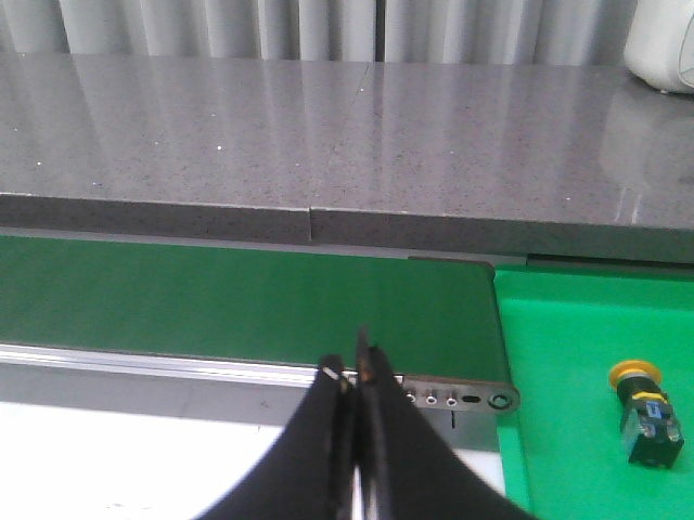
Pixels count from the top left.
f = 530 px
**Question:** Tell me which of the point at (253,37) and the point at (468,453) sits nearer to the lens. Reply in plain English.
**Answer:** The point at (468,453), I think.

**Question:** Need the farther of the point at (678,18) and the point at (291,368) from the camera. Reply in plain English.
**Answer:** The point at (678,18) sits farther back.

**Question:** distance from the point at (184,184) to the point at (278,23), in inches? Reply in plain English.
**Answer:** ~24.5 inches

